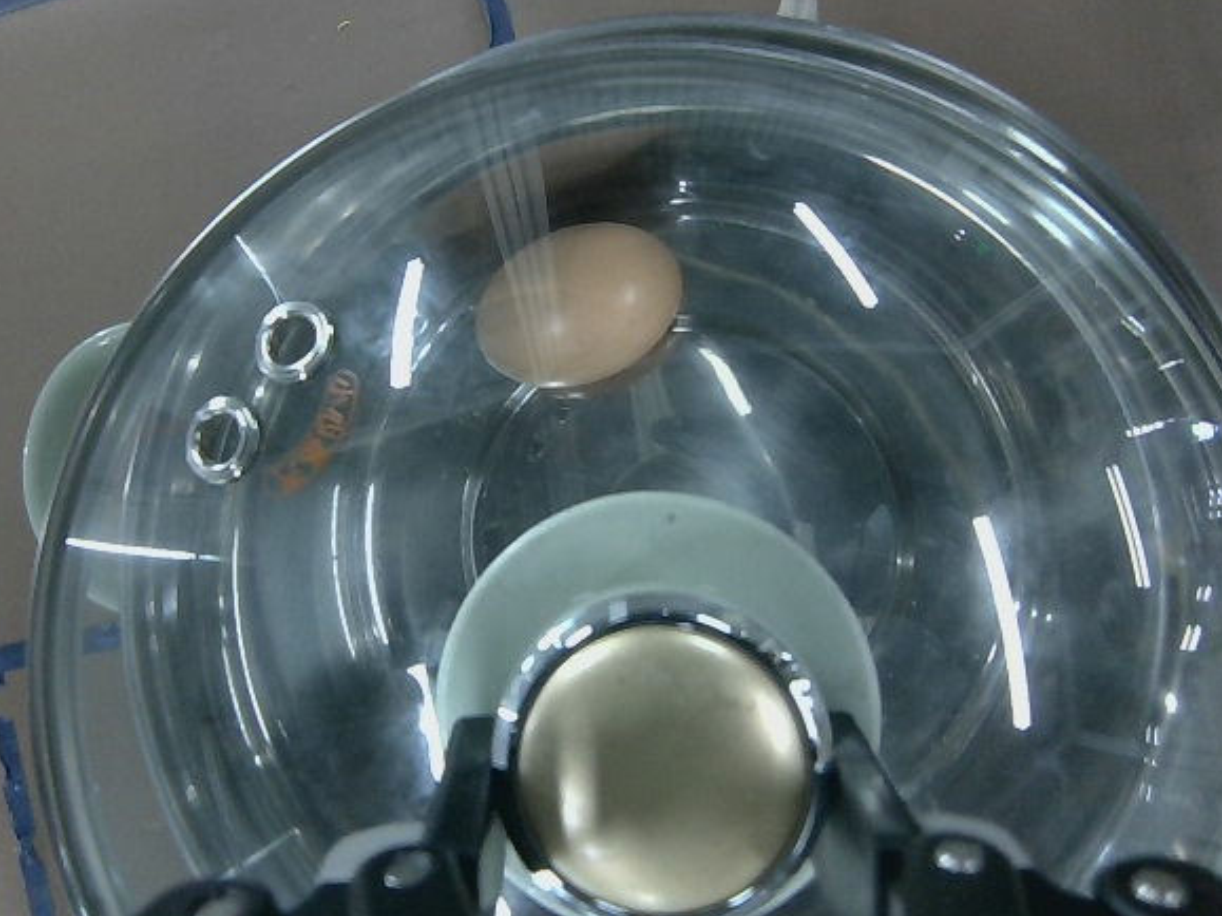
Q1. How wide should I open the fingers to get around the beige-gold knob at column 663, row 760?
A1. That'd be about 41 mm.

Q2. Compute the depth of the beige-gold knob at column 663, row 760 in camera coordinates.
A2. I'd say 136 mm.

